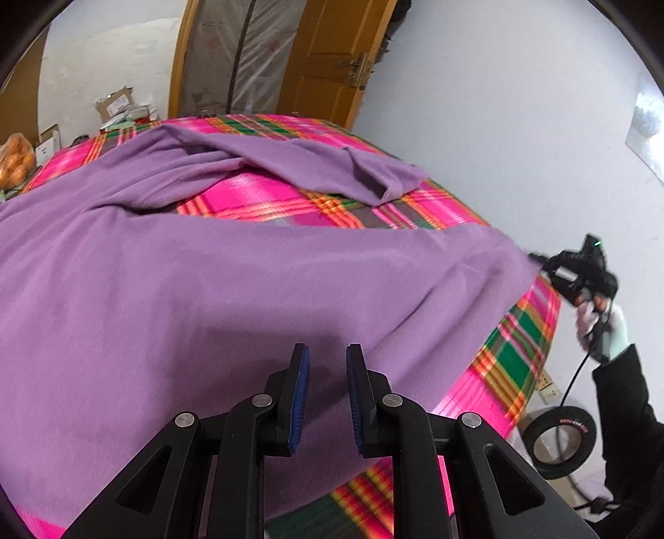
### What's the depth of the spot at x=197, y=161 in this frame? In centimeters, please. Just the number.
22.3

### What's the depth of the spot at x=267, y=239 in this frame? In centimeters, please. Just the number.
18.1

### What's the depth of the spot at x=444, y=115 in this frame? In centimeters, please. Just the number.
83.7

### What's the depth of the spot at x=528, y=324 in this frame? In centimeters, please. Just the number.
21.7

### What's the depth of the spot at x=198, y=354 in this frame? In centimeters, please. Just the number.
11.6

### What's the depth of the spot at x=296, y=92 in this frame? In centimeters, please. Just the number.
132.4

